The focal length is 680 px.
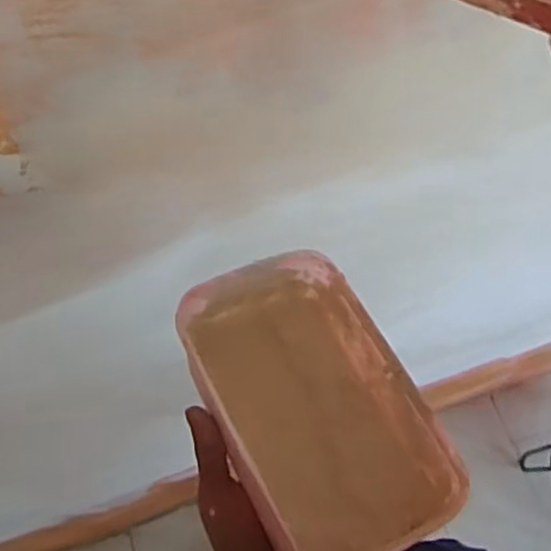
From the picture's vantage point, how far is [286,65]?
412 mm

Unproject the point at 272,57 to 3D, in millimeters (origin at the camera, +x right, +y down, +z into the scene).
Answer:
(-1, -127, 401)

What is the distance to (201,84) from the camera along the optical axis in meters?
0.400

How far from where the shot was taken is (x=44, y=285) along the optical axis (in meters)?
0.558

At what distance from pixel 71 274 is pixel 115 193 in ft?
0.301

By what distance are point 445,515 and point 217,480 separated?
13.8cm

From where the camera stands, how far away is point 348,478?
0.417 m

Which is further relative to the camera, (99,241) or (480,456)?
(480,456)

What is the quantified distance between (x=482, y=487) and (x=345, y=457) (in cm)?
192.7

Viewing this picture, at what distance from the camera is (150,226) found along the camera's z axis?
51.6 centimetres

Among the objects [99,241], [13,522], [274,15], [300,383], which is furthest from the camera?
[13,522]

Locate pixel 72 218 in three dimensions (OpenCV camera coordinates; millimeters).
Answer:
(-140, -39, 480)

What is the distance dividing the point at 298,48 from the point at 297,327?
17.9 cm

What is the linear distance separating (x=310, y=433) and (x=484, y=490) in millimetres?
1934

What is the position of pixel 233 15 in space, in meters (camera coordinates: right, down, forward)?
(-0.021, -0.135, 0.358)

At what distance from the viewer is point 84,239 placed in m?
0.499

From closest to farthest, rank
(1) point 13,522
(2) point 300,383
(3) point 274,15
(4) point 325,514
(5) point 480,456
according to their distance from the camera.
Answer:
1. (3) point 274,15
2. (4) point 325,514
3. (2) point 300,383
4. (1) point 13,522
5. (5) point 480,456

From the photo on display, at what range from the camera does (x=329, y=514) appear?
406mm

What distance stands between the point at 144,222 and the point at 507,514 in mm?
1984

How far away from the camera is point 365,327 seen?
1.370 ft

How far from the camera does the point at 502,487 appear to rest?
2.128m

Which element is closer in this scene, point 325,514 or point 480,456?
point 325,514

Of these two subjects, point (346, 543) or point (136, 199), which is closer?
point (346, 543)
